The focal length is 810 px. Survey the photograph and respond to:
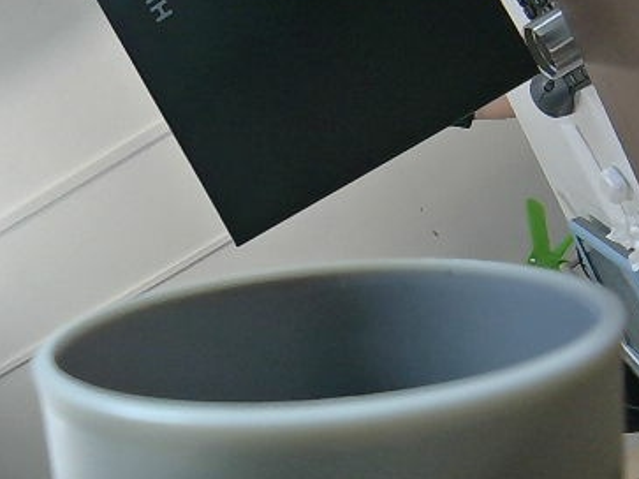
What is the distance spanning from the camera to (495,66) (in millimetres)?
738

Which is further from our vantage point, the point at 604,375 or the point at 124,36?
the point at 124,36

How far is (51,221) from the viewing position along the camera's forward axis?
2671mm

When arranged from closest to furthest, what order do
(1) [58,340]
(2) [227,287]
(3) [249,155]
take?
(1) [58,340] → (2) [227,287] → (3) [249,155]

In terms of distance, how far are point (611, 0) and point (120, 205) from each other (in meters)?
2.255

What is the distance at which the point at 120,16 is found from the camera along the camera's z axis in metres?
0.745

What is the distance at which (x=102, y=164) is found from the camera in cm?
264.1

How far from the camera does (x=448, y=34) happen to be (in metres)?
0.738

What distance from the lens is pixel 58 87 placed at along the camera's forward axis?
8.399 feet

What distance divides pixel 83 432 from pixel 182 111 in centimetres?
65.6

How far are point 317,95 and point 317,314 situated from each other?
590mm

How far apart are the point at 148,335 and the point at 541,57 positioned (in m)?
0.670

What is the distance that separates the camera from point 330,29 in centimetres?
73.9

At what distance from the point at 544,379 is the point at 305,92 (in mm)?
648

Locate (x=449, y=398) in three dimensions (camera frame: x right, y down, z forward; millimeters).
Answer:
(16, 19, 101)

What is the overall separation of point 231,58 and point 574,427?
26.26 inches

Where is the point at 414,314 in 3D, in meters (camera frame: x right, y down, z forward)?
(0.019, 0.015, 0.163)

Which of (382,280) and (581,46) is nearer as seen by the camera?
(382,280)

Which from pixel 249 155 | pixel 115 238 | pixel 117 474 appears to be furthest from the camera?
pixel 115 238

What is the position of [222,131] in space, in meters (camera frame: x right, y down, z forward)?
(-0.088, -0.099, 0.738)

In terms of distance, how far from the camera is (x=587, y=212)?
1.392 metres

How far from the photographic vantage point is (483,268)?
0.157 m

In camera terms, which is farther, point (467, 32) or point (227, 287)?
point (467, 32)
